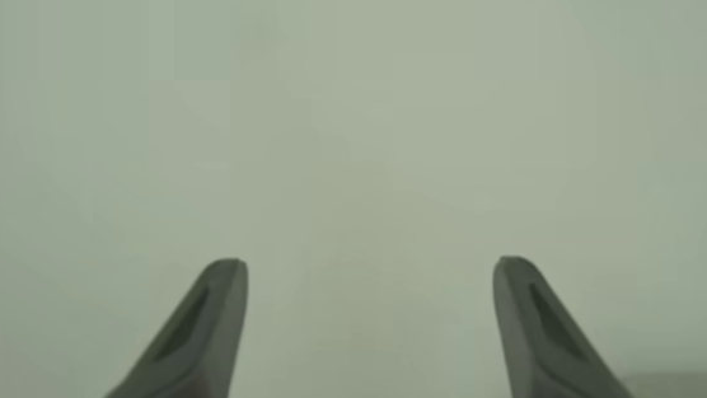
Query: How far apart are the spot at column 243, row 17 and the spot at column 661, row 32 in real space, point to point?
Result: 311 millimetres
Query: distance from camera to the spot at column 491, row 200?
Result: 511 millimetres
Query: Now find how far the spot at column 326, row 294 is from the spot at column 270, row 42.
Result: 227 millimetres
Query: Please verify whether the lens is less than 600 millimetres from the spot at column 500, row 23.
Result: yes
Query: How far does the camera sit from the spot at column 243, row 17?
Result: 507 millimetres
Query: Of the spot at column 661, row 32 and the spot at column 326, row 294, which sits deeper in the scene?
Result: the spot at column 326, row 294
